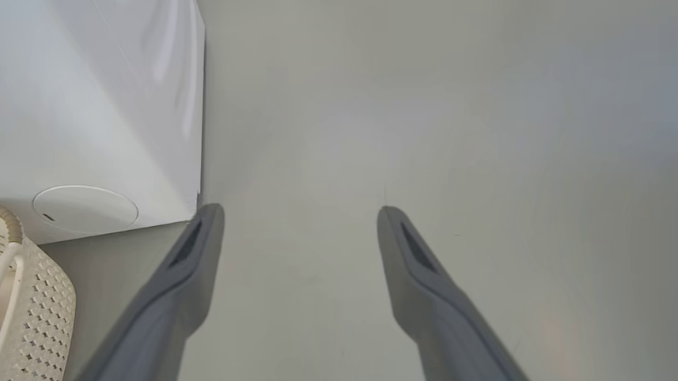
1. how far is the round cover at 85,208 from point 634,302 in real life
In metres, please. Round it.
0.56m
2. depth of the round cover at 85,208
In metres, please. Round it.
0.39m
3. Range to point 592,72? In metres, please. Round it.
0.58m
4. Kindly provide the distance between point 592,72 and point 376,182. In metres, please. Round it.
0.36m
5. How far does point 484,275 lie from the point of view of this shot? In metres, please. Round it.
0.44m
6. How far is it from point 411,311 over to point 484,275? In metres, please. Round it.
0.38m
